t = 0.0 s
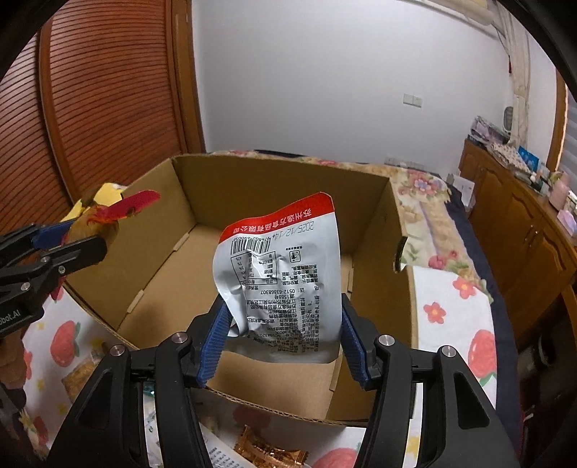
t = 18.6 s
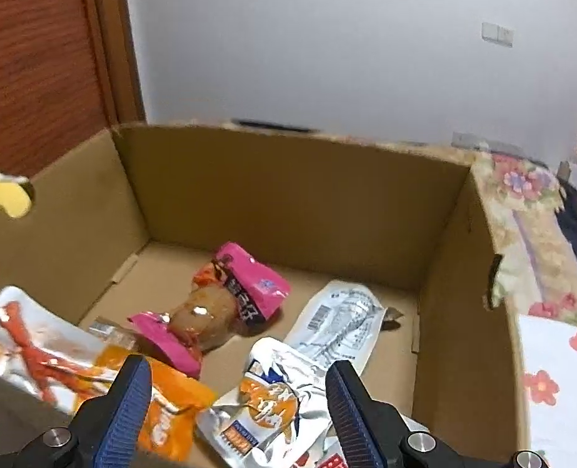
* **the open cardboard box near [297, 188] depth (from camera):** 0.301 meters
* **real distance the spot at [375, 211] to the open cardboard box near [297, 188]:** 0.063 meters
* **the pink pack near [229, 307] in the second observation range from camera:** 0.273 meters
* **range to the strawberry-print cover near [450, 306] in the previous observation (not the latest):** 0.225 meters
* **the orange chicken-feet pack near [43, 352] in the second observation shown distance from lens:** 0.199 meters
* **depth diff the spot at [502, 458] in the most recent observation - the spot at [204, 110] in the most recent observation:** -2.052 meters
